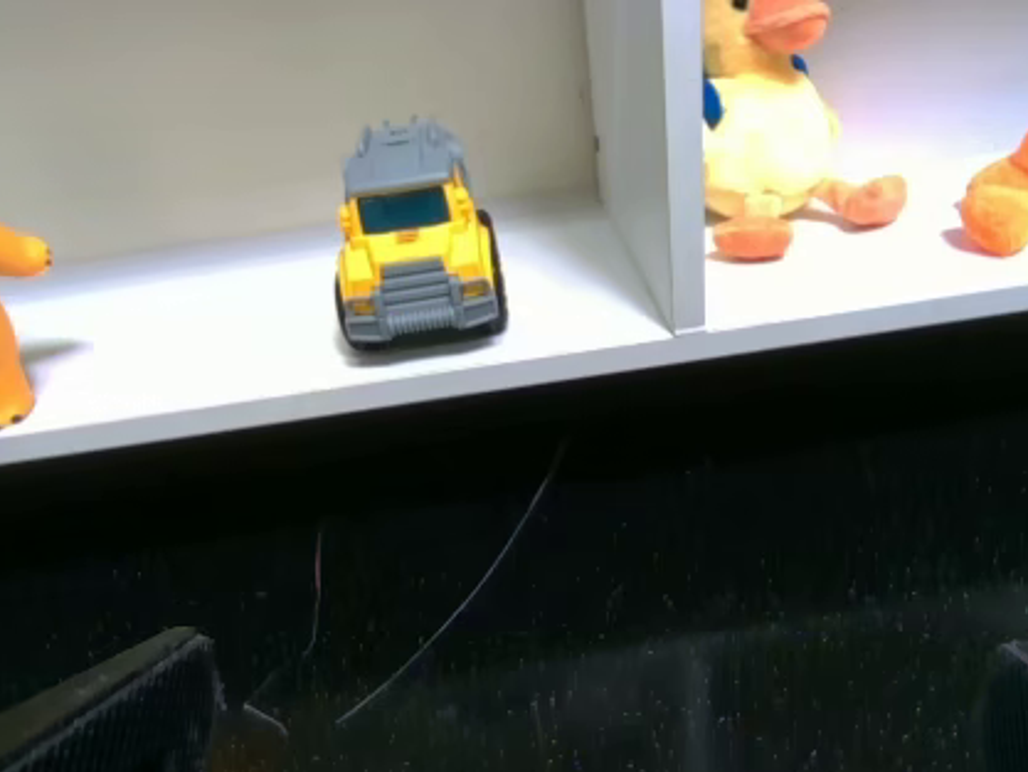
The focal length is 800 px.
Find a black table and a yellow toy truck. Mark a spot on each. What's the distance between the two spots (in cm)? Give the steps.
Black table: at (767, 615), depth: about 30.6 cm
Yellow toy truck: at (417, 235), depth: about 29.0 cm
Offset in the image plane: about 19.3 cm
Depth offset = 30.6 - 29.0 = 1.6 cm
Straight-line distance = sqrt(offset in the image plane^2 + depth offset^2) = sqrt(19.3^2 + 1.6^2) = 19.4 cm
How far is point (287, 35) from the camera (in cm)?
40.0
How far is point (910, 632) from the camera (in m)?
0.292
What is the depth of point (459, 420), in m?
0.447
